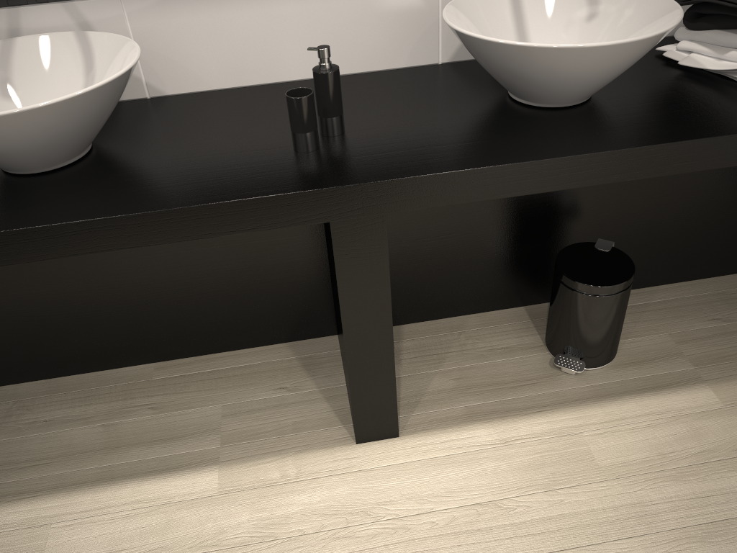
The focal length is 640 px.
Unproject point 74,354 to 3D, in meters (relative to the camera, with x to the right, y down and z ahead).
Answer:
(-0.96, 0.32, 2.09)

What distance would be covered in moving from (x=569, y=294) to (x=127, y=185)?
125cm

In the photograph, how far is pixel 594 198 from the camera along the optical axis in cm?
205

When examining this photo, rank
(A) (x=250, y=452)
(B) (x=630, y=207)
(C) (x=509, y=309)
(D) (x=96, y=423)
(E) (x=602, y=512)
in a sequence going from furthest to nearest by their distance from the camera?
1. (C) (x=509, y=309)
2. (B) (x=630, y=207)
3. (D) (x=96, y=423)
4. (A) (x=250, y=452)
5. (E) (x=602, y=512)

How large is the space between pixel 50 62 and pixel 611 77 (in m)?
1.40

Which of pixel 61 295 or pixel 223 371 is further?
pixel 223 371

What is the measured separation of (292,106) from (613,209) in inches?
46.9

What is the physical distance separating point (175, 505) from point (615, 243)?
1.60 meters

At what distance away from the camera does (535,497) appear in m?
1.66

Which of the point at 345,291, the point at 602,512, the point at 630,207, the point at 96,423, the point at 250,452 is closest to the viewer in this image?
the point at 345,291

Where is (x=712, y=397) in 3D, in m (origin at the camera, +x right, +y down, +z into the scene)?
(1.02, 0.42, 1.89)

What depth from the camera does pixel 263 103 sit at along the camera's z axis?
174 cm

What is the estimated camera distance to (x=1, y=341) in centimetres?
201

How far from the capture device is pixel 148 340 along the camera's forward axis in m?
2.10

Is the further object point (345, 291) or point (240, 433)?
point (240, 433)

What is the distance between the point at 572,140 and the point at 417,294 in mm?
872

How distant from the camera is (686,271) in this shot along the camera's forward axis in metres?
2.29

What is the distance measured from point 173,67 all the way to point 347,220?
0.78m

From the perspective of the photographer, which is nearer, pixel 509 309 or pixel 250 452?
pixel 250 452

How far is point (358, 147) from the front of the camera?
58.5 inches

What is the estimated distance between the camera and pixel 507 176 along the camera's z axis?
139cm

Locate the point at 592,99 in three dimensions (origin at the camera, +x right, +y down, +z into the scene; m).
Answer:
(0.57, -0.40, 1.62)

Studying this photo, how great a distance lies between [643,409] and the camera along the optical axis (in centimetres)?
187
